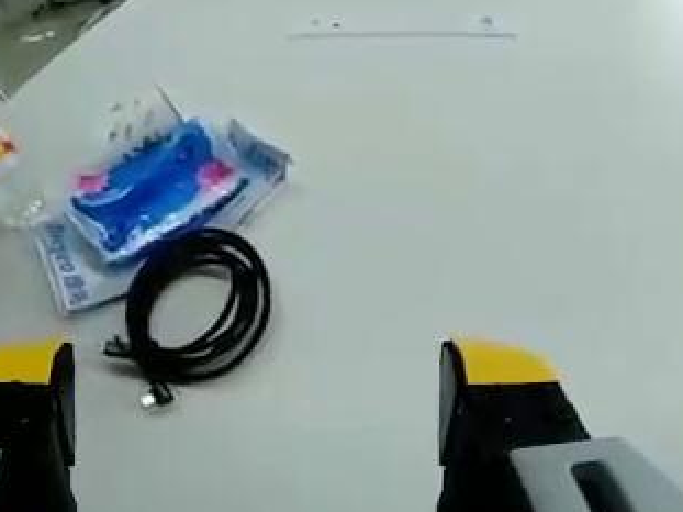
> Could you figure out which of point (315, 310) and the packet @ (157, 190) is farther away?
The packet @ (157, 190).
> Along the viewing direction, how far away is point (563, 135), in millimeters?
357 millimeters.
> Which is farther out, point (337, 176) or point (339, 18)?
Point (339, 18).
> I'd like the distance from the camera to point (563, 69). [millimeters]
416 millimeters.
